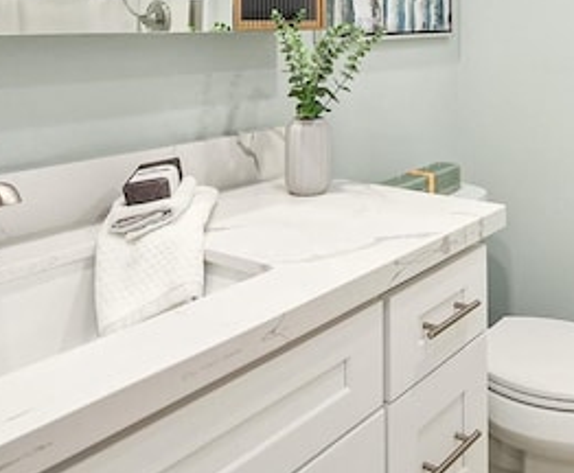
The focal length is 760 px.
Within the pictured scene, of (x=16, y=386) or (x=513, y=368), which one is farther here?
(x=513, y=368)

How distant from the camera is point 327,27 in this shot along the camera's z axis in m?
1.94

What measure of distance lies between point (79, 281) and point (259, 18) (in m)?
0.69

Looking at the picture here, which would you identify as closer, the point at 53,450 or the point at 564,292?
the point at 53,450

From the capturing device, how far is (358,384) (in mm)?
1187

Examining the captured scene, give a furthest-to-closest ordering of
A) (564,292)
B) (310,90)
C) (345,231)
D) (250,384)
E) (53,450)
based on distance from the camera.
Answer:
(564,292)
(310,90)
(345,231)
(250,384)
(53,450)

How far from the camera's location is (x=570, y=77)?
222 cm

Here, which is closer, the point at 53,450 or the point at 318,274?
the point at 53,450

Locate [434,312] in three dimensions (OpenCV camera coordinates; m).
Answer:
(0.26, 0.13, 1.35)

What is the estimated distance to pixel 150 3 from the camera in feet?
4.93

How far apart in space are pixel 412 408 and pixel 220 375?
0.48 m

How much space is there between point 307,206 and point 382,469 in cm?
54

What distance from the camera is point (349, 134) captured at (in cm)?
210

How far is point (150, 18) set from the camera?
151cm

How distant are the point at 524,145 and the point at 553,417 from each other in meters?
0.96

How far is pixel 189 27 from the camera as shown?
5.17 ft

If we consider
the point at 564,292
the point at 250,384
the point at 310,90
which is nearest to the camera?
the point at 250,384

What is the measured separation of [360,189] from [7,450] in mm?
1077

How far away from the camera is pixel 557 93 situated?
226cm

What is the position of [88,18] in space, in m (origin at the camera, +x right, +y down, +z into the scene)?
(-0.35, -0.40, 1.42)

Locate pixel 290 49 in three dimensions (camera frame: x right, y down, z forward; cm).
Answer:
(1, -42, 169)

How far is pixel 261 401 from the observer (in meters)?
1.03

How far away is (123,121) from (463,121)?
133 centimetres
